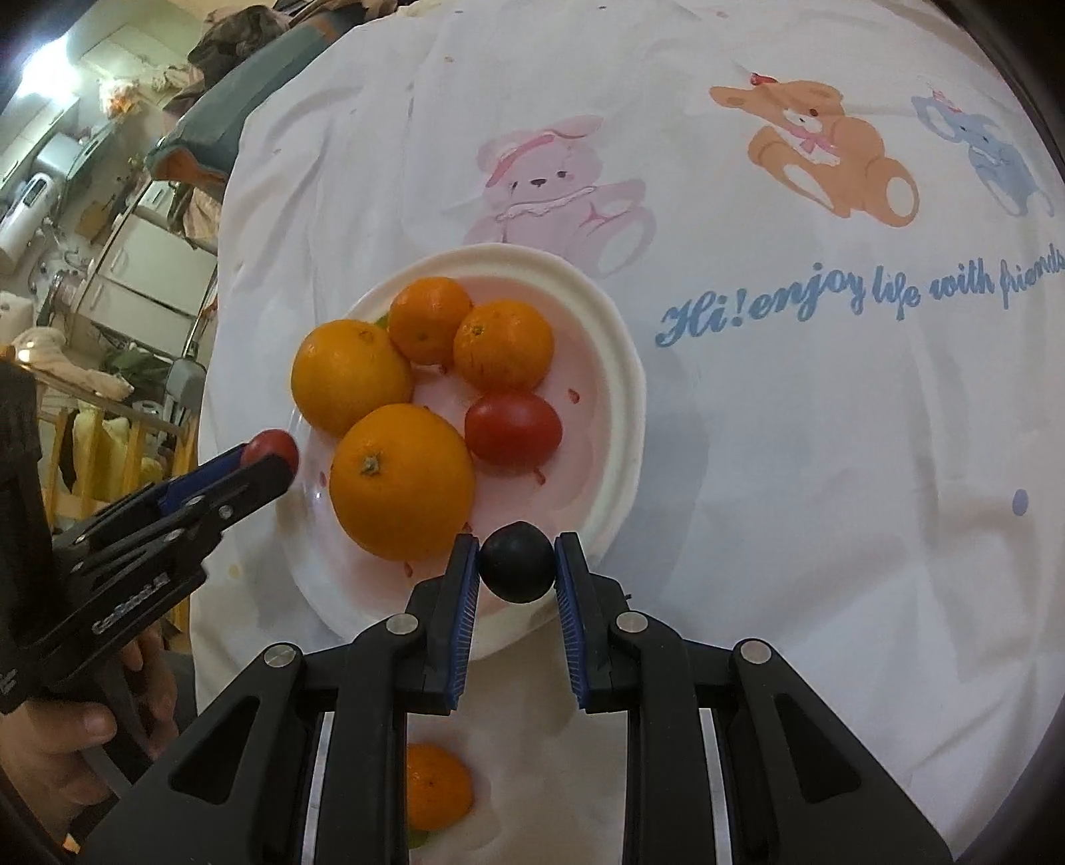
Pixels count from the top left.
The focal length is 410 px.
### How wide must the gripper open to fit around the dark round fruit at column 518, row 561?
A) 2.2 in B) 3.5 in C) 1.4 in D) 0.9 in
D

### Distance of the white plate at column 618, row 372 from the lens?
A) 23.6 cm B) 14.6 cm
B

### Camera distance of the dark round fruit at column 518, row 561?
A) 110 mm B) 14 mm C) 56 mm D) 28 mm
A

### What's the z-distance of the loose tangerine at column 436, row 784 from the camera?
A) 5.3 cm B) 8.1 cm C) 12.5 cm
C

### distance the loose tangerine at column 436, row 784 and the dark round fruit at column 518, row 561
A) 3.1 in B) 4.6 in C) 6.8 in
B

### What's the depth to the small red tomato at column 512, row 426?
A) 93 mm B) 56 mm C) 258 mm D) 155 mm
D

